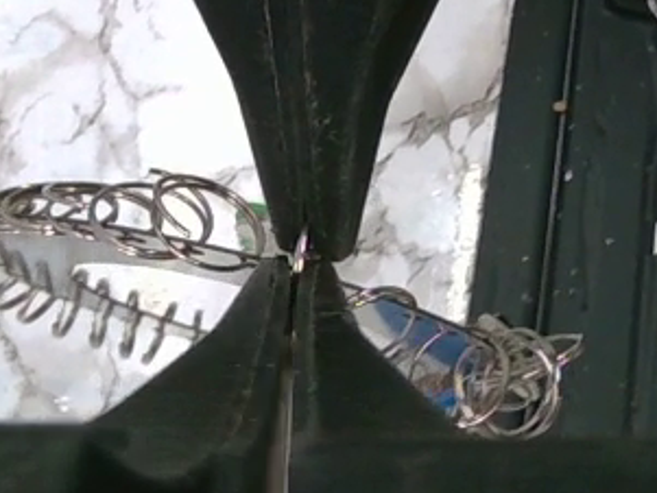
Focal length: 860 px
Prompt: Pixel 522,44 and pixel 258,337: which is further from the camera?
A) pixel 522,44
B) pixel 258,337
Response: A)

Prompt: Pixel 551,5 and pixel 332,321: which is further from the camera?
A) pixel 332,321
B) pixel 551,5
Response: B)

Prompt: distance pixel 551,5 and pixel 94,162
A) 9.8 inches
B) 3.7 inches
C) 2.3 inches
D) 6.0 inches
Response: A)

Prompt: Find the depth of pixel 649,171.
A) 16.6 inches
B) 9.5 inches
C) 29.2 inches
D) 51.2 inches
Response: A)

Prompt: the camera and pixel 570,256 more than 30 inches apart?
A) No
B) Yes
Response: A)

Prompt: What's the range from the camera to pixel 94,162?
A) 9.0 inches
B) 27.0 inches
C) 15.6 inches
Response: C)

